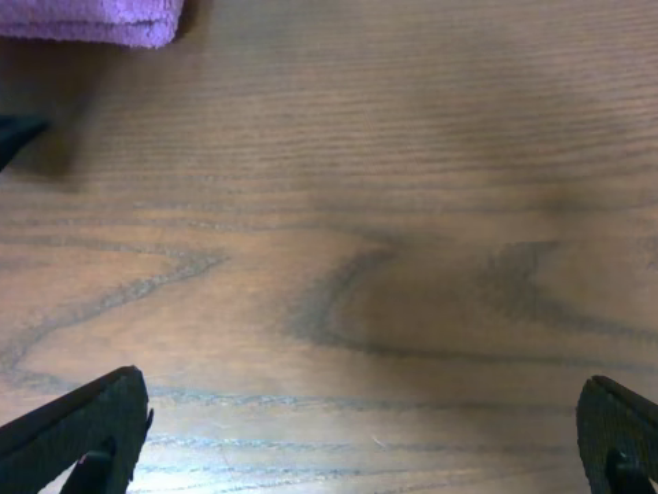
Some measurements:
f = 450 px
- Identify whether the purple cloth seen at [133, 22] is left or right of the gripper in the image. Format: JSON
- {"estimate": "left"}
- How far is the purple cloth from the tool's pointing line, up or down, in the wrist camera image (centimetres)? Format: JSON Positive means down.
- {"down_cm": -8.1}
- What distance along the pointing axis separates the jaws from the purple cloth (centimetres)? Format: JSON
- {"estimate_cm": 18.4}
